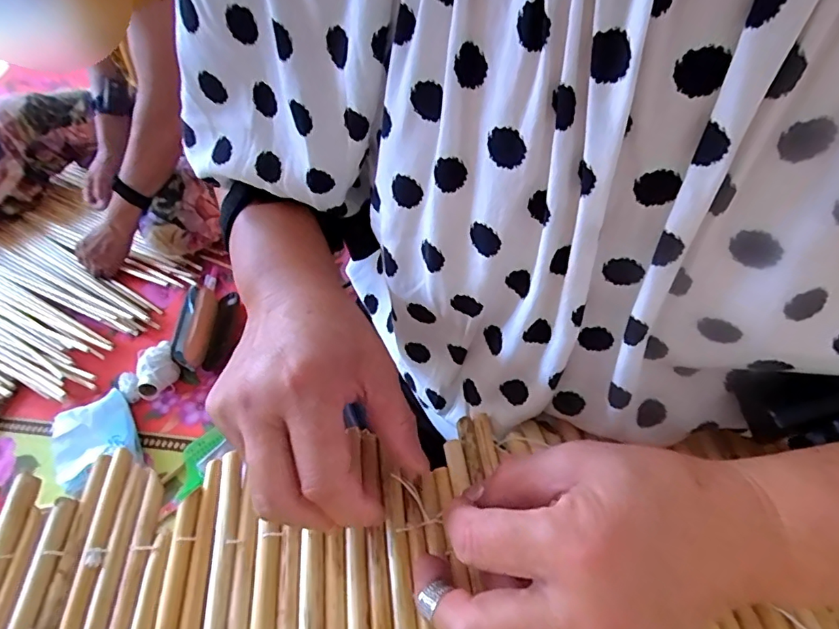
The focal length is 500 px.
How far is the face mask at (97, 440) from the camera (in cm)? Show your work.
Opposite edges: (53, 462), (135, 423)
True span ≈ 13.5 cm
Apparent span = √((135 − 53)² + (462 − 423)²) = 91 px
Depth = focal length × true span / apparent span = 500 × 13.5 / 91 = 74.2 cm
